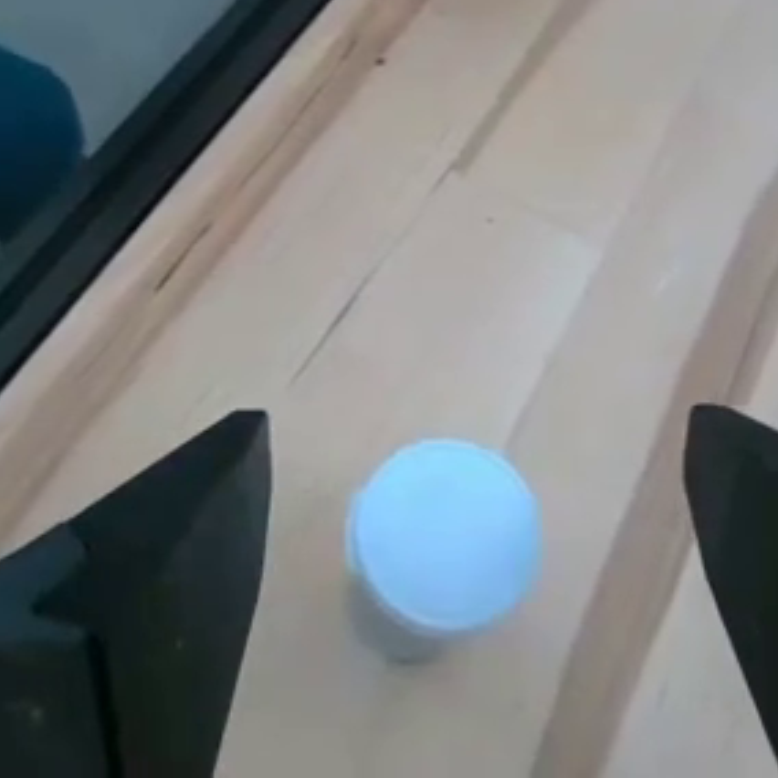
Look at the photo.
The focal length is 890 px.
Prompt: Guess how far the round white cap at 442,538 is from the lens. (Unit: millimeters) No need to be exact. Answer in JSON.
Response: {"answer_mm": 119}

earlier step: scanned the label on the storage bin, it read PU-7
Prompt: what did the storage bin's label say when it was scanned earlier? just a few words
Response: it read PU-7

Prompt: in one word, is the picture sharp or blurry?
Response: blurry

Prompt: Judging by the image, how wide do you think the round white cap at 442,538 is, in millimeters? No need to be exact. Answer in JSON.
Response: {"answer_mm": 25}

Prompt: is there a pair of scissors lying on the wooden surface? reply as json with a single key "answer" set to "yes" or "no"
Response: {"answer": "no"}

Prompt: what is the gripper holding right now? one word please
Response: nothing

